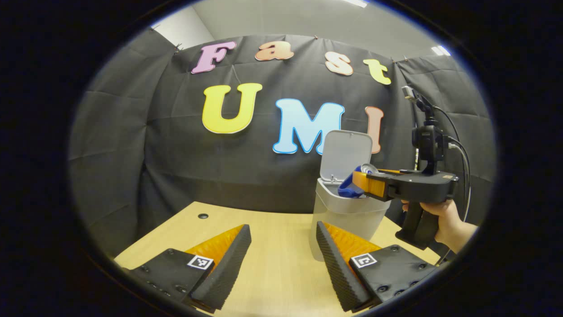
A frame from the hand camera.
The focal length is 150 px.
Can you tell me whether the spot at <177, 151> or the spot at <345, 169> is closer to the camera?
the spot at <345, 169>
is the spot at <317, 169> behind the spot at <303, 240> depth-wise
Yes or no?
yes
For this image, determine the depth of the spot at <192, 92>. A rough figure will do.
0.72 m
